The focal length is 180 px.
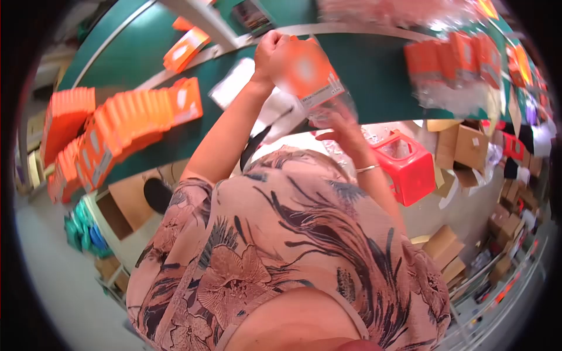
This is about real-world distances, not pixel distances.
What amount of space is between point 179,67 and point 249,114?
1.262 ft

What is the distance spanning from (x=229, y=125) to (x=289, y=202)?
168mm

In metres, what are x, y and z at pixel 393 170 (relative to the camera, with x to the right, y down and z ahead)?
(0.643, -0.056, 0.967)

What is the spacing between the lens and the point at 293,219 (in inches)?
8.19

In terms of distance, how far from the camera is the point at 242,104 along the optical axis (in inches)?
10.80

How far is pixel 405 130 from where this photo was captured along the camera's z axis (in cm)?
135.3

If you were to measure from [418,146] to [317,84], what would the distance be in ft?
4.164

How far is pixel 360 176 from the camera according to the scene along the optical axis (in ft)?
1.273

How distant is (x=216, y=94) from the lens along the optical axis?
46.0 cm

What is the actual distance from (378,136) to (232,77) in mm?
1319

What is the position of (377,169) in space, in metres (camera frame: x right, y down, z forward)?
(0.197, -0.023, 0.364)

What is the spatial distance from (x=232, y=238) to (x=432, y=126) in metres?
1.908

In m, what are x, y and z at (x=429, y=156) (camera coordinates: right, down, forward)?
(0.908, -0.152, 0.883)

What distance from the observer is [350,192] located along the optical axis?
0.234m

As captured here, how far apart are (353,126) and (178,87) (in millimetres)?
516

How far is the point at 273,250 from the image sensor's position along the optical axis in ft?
0.562

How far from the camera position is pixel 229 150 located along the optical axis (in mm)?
298

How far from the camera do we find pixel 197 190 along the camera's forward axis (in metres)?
0.258
